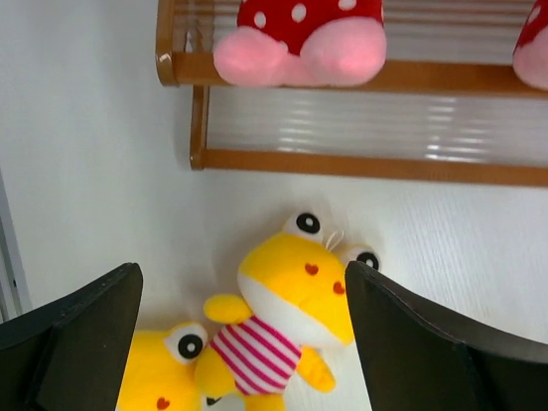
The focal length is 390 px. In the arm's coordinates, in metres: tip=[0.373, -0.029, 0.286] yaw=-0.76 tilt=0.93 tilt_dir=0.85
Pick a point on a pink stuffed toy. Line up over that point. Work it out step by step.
Pink stuffed toy: pixel (304, 34)
Where the gripper would land: (257, 257)
Offset right in the picture ≈ 0.031 m
Offset up in the picture ≈ 0.119 m
Picture right, in the arm's axes = (cos(yaw), sin(yaw)) = (cos(-0.76), sin(-0.76)) = (0.725, -0.689)
Picture up, in the arm's axes = (-sin(yaw), cos(yaw)) = (0.689, 0.725)
Move = offset right * picture right + offset up * picture up = 0.031 * (0.725, -0.689) + 0.119 * (0.689, 0.725) = (0.104, 0.065) m
New position = tip + move = (0.373, -0.029) + (0.104, 0.065) = (0.477, 0.036) m
Distance to move = sqrt(0.104^2 + 0.065^2) = 0.123 m
Lined up before moving (within 0.02 m)? 0.123 >= 0.02, so no
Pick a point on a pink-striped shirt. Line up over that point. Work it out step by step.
Pink-striped shirt: pixel (259, 355)
Where the gripper would land: (257, 257)
Offset right in the picture ≈ 0.002 m
Offset up in the picture ≈ -0.088 m
Picture right, in the arm's axes = (cos(yaw), sin(yaw)) = (cos(-0.76), sin(-0.76)) = (0.725, -0.689)
Picture up, in the arm's axes = (-sin(yaw), cos(yaw)) = (0.689, 0.725)
Move = offset right * picture right + offset up * picture up = 0.002 * (0.725, -0.689) + (-0.088) * (0.689, 0.725) = (-0.059, -0.065) m
New position = tip + move = (0.373, -0.029) + (-0.059, -0.065) = (0.314, -0.094) m
Distance to move = sqrt((-0.059)^2 + (-0.065)^2) = 0.088 m
Lined up before moving (within 0.02 m)? 0.088 >= 0.02, so no
